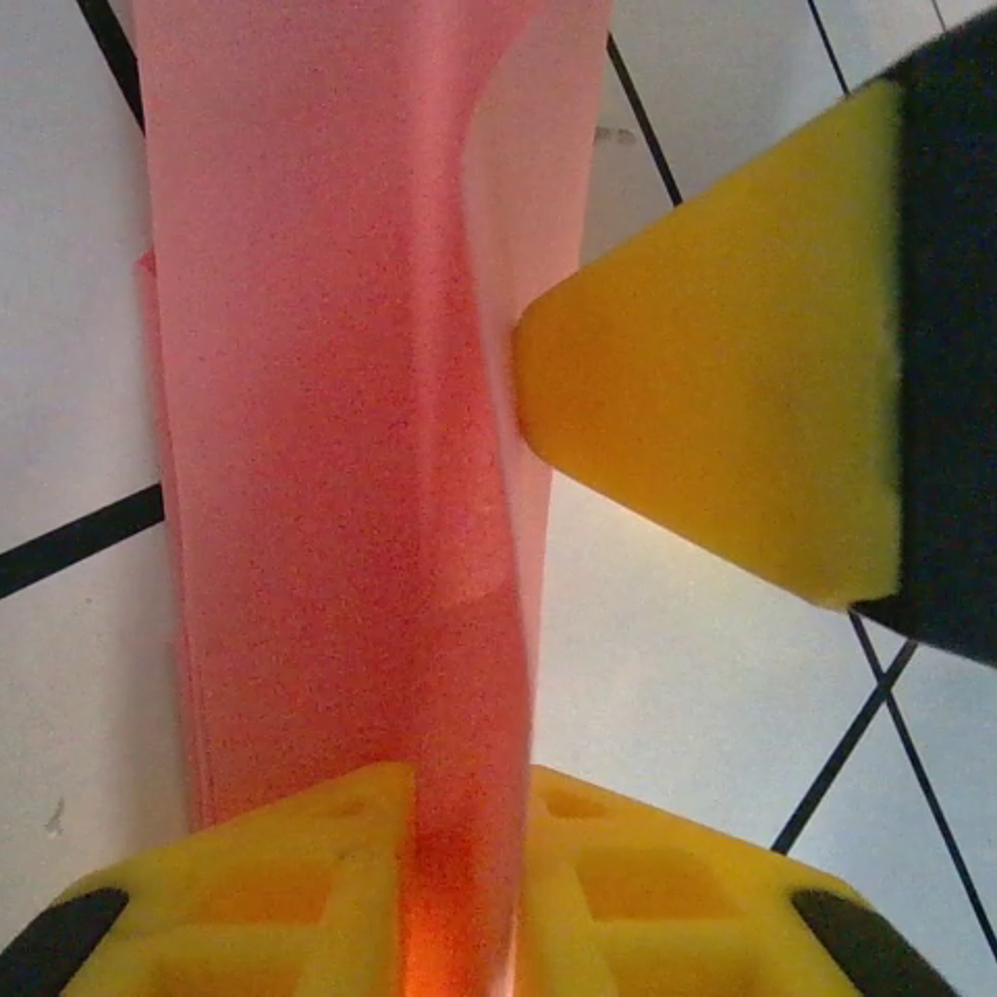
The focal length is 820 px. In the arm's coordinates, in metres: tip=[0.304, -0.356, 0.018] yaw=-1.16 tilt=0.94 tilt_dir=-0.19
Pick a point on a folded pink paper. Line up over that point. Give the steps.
Folded pink paper: at (331, 416)
Spot straight below the gripper: (405, 796)
Error right in the image ~ -0.017 m
Error up in the image ~ 0.043 m
Image right, in the arm's axes = (cos(yaw), sin(yaw)) = (cos(-1.16), sin(-1.16)) = (0.399, -0.917)
Image up, in the arm's axes = (-sin(yaw), cos(yaw)) = (0.917, 0.399)
Move = error right * image right + error up * image up = -0.017 * (0.399, -0.917) + 0.043 * (0.917, 0.399) = (0.033, 0.033) m
Target = tip + move = (0.304, -0.356) + (0.033, 0.033) = (0.337, -0.323) m
Distance to move = sqrt(0.033**2 + 0.033**2) = 0.047 m
Lined up before moving (within 0.02 m)? 0.047 >= 0.02, so no
